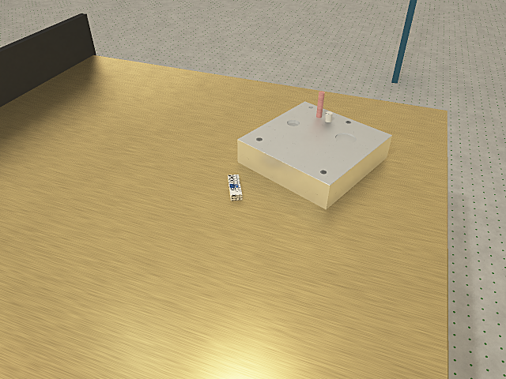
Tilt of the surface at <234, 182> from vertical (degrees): 90
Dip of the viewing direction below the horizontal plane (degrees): 39
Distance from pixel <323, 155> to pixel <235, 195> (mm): 175
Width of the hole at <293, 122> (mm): 26
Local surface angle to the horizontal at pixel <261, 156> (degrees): 89
